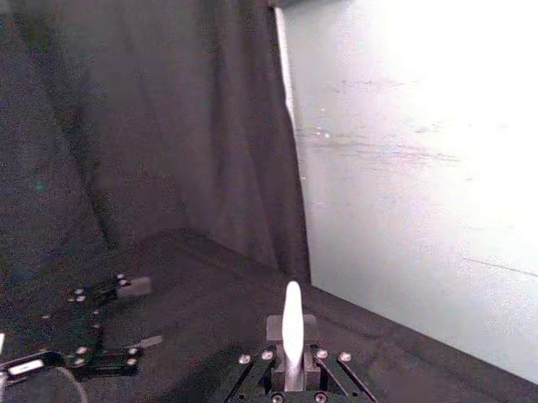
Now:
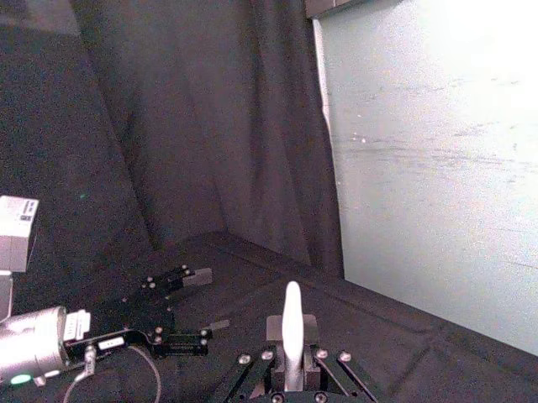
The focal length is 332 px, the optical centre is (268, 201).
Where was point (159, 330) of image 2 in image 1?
[82, 350]
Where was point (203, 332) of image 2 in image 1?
[133, 351]
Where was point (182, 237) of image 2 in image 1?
[140, 235]
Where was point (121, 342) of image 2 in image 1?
[39, 365]
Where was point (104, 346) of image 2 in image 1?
[18, 371]
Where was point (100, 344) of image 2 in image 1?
[12, 369]
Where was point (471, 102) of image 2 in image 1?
[431, 98]
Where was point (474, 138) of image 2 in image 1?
[434, 135]
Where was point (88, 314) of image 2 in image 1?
[2, 335]
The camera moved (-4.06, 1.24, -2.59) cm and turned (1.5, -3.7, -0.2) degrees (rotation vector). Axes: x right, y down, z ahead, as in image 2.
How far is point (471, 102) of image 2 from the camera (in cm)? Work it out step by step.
Same point in image 1: (431, 98)
Lens distortion: small
Corrected for the turn = (431, 98) rotated by (-1.5, 3.7, 0.2) degrees = (457, 105)
Shift in x = 457 − 471 = -14 px
Pixels from centre = 457 − 268 = 189 px
Depth = (focal length × move right − pixels from centre × move ahead) / shift = (332 × (-4.06) − 189 × (-2.59)) / (-14) = (-1347.92 − (-489.51)) / (-14) = -858.41 / (-14) = 61.3 cm
